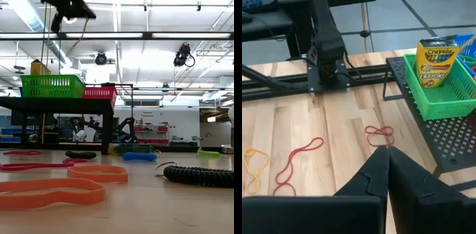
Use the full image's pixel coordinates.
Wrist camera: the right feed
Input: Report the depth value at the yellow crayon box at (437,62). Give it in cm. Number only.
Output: 39.9
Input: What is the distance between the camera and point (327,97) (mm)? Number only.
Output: 631
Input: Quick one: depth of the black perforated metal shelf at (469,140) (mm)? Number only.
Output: 355
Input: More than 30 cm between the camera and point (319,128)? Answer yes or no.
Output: Yes.
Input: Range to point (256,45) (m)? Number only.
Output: 0.885
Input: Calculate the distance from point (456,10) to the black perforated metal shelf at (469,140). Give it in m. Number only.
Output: 3.598
